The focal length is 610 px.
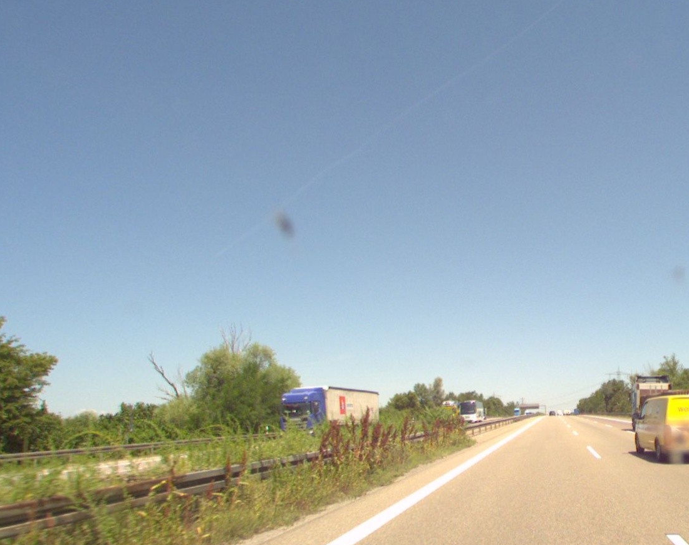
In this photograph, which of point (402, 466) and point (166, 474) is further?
point (402, 466)

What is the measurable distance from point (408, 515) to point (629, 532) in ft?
10.8

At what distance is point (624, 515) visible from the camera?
7.37 m

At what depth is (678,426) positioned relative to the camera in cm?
1357

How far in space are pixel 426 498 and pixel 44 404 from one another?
3536 cm

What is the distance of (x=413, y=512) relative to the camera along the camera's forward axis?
8804 millimetres

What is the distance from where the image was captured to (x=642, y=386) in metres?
37.3

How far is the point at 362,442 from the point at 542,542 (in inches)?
311

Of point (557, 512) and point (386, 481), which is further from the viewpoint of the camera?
point (386, 481)

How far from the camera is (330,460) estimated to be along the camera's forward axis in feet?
40.1

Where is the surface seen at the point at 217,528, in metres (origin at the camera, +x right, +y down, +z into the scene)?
(-1.54, 3.13, 7.92)

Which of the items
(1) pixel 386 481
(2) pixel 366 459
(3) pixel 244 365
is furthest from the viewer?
(3) pixel 244 365

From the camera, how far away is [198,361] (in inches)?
2482

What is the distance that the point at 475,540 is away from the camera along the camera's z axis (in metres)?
6.58

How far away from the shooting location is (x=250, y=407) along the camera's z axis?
55.5m

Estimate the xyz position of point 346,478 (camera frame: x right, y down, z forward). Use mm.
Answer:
(6, 3979, 12068)

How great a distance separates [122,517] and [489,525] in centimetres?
428

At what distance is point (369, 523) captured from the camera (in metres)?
8.06

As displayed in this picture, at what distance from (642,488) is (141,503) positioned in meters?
8.10

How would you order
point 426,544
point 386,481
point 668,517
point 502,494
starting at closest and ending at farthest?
1. point 426,544
2. point 668,517
3. point 502,494
4. point 386,481

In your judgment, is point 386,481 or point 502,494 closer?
point 502,494

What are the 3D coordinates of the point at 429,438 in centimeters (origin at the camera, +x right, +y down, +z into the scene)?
(283, 551, 2047)

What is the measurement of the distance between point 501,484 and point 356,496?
297cm
